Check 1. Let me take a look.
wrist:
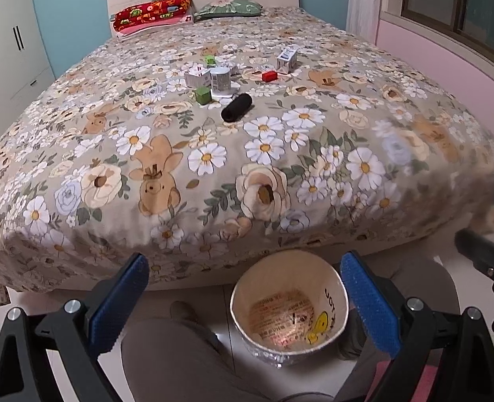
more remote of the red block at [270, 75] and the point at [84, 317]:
red block at [270, 75]
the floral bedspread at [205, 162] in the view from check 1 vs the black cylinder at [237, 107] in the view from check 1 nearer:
floral bedspread
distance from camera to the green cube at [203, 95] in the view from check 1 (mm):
508
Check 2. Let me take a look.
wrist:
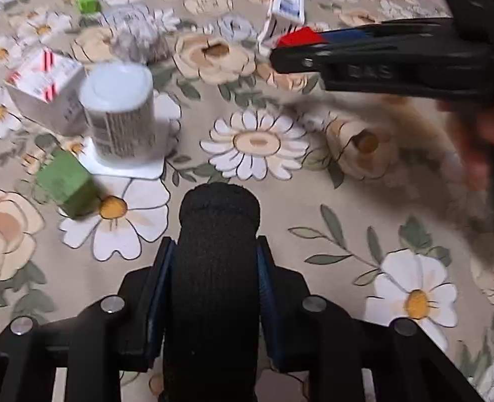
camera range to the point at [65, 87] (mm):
182
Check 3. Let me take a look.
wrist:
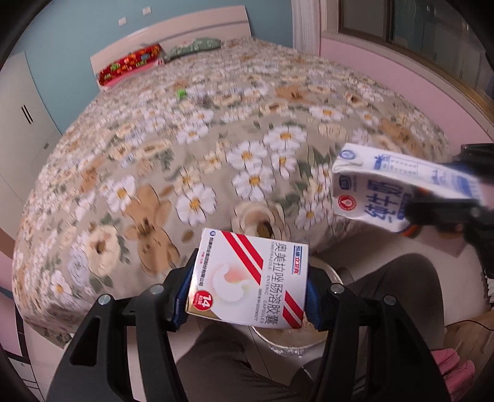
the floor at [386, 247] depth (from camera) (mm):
703
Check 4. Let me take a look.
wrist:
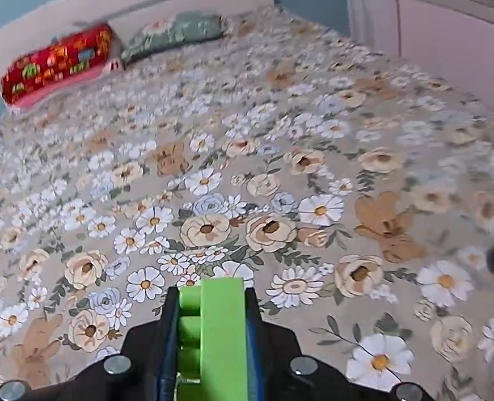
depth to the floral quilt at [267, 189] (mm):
657
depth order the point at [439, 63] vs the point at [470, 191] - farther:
point at [439, 63]
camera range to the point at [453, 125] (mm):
701
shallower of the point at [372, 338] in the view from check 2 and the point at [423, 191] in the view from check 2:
point at [372, 338] in the view from check 2
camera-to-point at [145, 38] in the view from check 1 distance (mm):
1226
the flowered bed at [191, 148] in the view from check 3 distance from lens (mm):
361
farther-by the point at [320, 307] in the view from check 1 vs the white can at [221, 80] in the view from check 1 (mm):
104
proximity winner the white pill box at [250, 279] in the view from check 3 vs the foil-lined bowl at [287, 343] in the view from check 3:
white pill box
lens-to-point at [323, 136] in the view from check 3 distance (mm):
324
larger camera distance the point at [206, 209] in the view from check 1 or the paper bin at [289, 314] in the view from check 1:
paper bin at [289, 314] in the view from check 1
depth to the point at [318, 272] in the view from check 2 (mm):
186
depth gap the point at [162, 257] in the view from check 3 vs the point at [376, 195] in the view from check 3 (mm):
149
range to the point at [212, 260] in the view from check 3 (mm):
85
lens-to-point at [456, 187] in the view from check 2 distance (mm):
239
